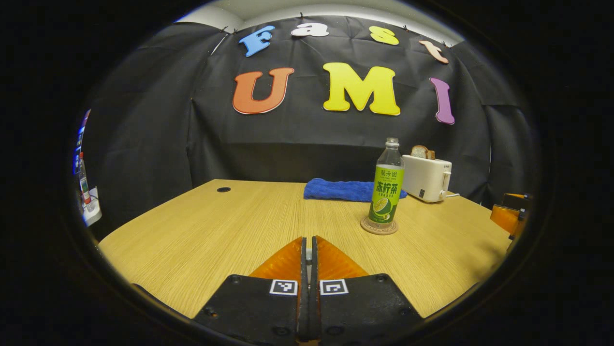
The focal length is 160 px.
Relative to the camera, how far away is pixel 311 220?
1.070 ft

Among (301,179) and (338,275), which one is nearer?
(338,275)

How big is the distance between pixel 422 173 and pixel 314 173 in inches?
16.54

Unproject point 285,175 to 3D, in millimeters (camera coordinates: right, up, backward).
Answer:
(-89, -14, -649)

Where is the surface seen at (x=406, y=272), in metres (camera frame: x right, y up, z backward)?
(0.142, -0.159, -0.140)

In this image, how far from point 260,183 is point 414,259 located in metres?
0.598

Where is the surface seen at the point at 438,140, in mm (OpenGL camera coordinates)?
(619, 183, -519)

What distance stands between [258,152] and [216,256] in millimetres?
526

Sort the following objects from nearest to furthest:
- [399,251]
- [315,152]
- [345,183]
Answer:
[399,251], [345,183], [315,152]

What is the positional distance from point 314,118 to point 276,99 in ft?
0.690

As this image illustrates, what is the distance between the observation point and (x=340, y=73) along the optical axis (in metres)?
0.559

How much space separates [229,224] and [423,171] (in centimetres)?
57.2

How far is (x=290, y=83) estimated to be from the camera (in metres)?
0.606

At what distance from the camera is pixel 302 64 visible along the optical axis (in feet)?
1.937

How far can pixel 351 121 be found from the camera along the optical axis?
585 mm

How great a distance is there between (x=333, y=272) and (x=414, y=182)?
20.16 inches

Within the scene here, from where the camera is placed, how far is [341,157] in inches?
24.05

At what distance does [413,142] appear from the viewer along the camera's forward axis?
1.816ft

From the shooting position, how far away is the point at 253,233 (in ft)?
0.851

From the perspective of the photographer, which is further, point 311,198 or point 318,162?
point 318,162

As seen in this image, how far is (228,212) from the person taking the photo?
338 millimetres

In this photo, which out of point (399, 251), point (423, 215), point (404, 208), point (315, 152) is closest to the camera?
point (399, 251)

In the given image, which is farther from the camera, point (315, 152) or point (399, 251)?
point (315, 152)
